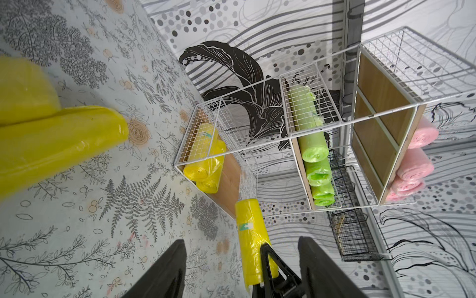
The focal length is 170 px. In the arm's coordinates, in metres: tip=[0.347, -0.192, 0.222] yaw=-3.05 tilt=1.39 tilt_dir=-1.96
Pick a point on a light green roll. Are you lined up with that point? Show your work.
Light green roll: at (318, 170)
Spot straight below the gripper: (33, 256)
Error right in the picture ≈ 0.231 m
Error up in the picture ≈ 0.142 m
Picture right, in the arm's axes = (cos(yaw), sin(yaw)) = (cos(-3.05), sin(-3.05)) = (-0.996, -0.091)
Picture up, in the arm's axes = (-sin(yaw), cos(yaw)) = (0.091, -0.996)
Move = error right × picture right + error up × picture up = 0.231 × (-0.996, -0.091) + 0.142 × (0.091, -0.996) = (-0.217, -0.162) m
New position = tip + move = (0.347, -0.192) + (-0.217, -0.162) = (0.130, -0.354) m
Distance to move = √((-0.217)² + (-0.162)²) = 0.271 m
Lined up (within 0.02 m)? 0.271 ≥ 0.02, so no
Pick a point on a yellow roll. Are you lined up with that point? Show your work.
Yellow roll: at (253, 237)
Spot straight below the gripper: (33, 256)
Error right in the picture ≈ 0.219 m
Error up in the picture ≈ 0.035 m
Picture right, in the arm's axes = (cos(yaw), sin(yaw)) = (cos(-3.05), sin(-3.05)) = (-0.996, -0.091)
Picture up, in the arm's axes = (-sin(yaw), cos(yaw)) = (0.091, -0.996)
Move = error right × picture right + error up × picture up = 0.219 × (-0.996, -0.091) + 0.035 × (0.091, -0.996) = (-0.215, -0.055) m
New position = tip + move = (0.347, -0.192) + (-0.215, -0.055) = (0.132, -0.247) m
Distance to move = √((-0.215)² + (-0.055)²) = 0.222 m
Lined up (within 0.02 m)? 0.222 ≥ 0.02, so no
